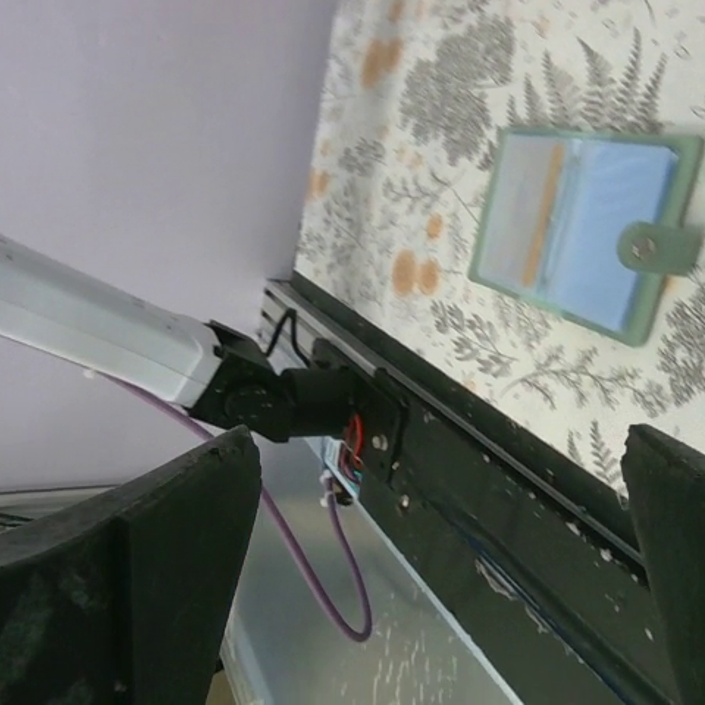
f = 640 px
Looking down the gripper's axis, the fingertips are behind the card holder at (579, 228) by twenty centimetres.
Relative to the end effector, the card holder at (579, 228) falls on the right.
